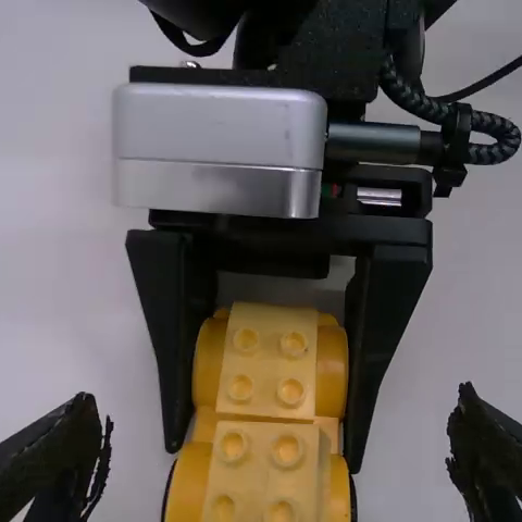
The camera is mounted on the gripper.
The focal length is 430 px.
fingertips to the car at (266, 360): 5.0 cm.
